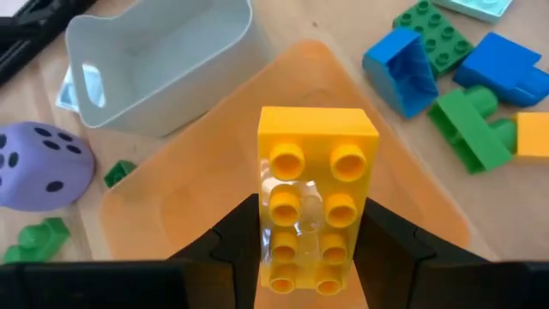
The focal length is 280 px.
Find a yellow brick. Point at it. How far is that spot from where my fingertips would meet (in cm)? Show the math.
Where the fingertips would meet: pixel (302, 203), depth ~ 10.9 cm
Yellow brick: pixel (313, 210), depth ~ 8.4 cm
Forward = object depth - fingertip depth = 8.4 - 10.9 = -2.5 cm
Right of the fingertips ~ 0.1 cm
Down from the fingertips ~ -0.2 cm
Distance = sqrt(forward**2 + right**2 + down**2) = sqrt((-2.5)**2 + 0.1**2 + (-0.2)**2) = 2.5 cm
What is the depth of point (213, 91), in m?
0.273
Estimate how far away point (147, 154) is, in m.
0.332
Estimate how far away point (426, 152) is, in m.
0.233
